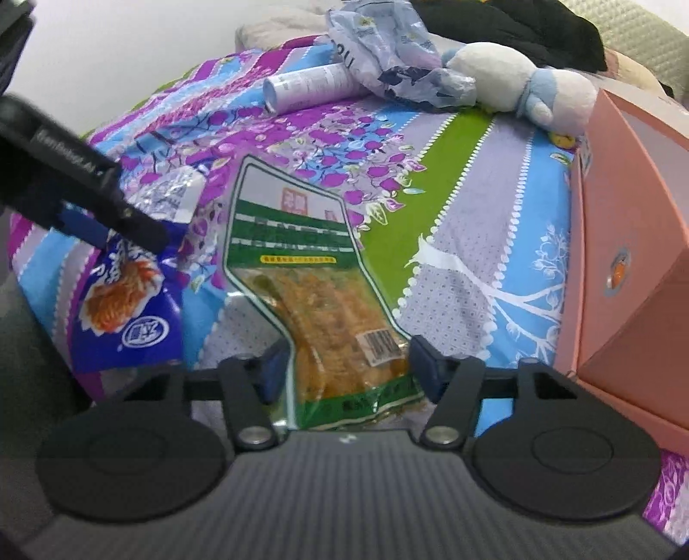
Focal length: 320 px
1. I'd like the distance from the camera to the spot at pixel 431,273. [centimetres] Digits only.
20.6
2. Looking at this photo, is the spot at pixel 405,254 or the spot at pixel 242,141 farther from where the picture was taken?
spot at pixel 242,141
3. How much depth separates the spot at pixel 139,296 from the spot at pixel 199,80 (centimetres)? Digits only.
39.8
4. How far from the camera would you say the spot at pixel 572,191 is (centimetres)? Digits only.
26.5
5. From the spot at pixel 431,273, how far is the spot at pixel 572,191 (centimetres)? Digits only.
20.4
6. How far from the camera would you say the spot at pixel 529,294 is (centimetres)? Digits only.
19.7
